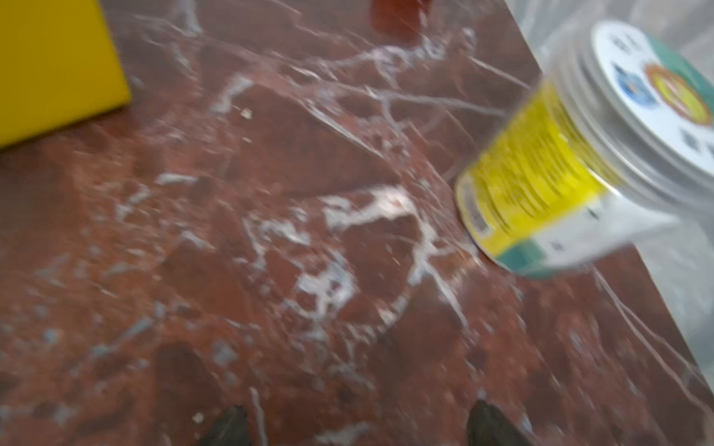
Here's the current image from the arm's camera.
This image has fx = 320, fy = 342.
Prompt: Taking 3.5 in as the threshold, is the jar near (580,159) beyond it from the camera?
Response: yes

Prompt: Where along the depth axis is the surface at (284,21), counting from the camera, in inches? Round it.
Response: 8 in, roughly.

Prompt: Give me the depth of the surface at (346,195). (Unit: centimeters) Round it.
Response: Roughly 17 cm.

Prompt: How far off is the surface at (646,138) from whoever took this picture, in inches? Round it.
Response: Maybe 4 in.

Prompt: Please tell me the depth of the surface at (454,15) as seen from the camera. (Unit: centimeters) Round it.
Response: About 28 cm.

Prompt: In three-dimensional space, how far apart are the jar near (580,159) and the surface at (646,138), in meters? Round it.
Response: Estimated: 0.02 m.

